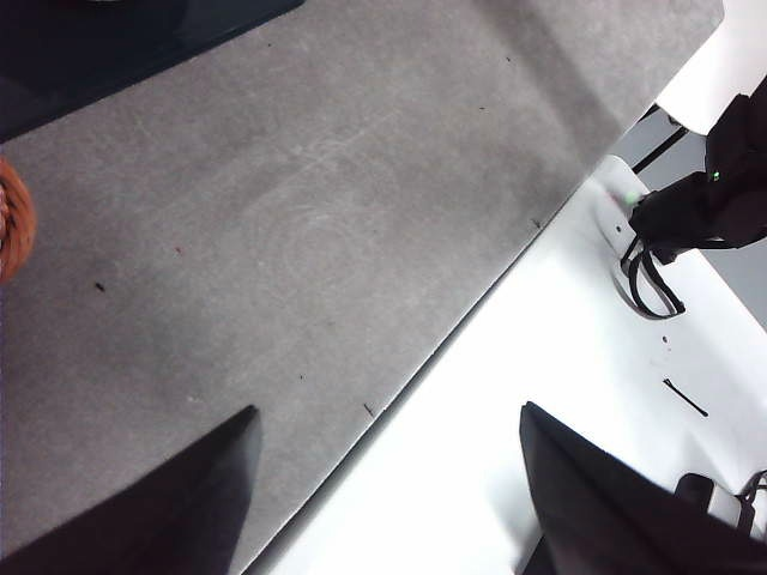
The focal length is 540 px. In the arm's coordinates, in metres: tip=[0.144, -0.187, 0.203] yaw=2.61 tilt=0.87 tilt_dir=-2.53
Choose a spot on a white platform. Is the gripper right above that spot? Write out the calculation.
White platform: pixel (435, 497)
Where the gripper would land: (234, 481)
Gap right in the picture: about 0.121 m
Gap up in the picture: about -0.005 m
Picture right, in the arm's axes = (cos(yaw), sin(yaw)) = (cos(2.61), sin(2.61)) = (-0.862, 0.507)
Picture up, in the arm's axes = (-sin(yaw), cos(yaw)) = (-0.507, -0.862)
Move = gap right * picture right + gap up * picture up = 0.121 * (-0.862, 0.507) + (-0.005) * (-0.507, -0.862) = (-0.102, 0.066) m
New position = tip + move = (0.144, -0.187) + (-0.102, 0.066) = (0.042, -0.121) m
Distance to move = sqrt((-0.102)^2 + 0.066^2) = 0.121 m
Lined up (within 0.02 m)? 0.121 >= 0.02, so no
